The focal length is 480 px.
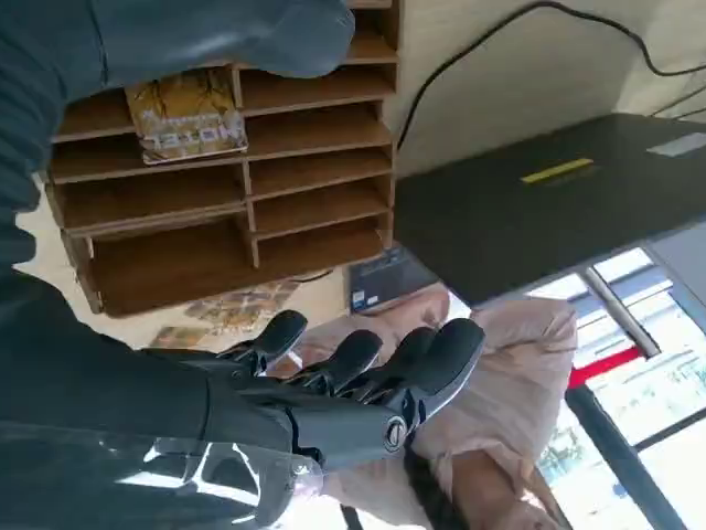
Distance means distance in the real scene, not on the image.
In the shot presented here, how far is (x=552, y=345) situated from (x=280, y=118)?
809mm

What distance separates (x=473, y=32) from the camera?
1.350 ft

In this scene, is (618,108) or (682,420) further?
(682,420)

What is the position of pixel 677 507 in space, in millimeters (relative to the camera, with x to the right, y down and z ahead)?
(2307, 1722, 3327)

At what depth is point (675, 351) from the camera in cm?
381.6

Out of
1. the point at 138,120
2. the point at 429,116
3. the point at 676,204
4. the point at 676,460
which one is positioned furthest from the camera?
the point at 676,460

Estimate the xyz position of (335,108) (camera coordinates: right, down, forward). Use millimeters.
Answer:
(-12, -107, 328)

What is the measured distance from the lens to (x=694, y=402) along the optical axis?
3.599m

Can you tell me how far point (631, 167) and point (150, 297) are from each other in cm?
41.4

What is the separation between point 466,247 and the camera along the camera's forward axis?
13.89 inches

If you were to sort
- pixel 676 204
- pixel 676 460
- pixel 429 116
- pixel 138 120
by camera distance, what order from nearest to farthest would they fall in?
pixel 138 120
pixel 676 204
pixel 429 116
pixel 676 460

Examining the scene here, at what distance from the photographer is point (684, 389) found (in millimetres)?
3666

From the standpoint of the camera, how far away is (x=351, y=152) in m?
0.330

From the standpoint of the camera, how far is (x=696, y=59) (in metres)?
0.569

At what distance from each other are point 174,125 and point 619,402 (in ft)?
14.098

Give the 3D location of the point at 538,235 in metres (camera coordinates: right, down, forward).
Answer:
(0.136, -0.021, 0.349)

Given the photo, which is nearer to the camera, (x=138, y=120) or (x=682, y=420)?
(x=138, y=120)

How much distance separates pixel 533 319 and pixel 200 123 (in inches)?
33.79

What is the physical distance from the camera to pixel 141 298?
0.971 feet

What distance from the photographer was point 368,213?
1.117ft

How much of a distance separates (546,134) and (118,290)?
0.483 m

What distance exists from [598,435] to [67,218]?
159.89 inches

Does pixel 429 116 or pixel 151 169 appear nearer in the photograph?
pixel 151 169
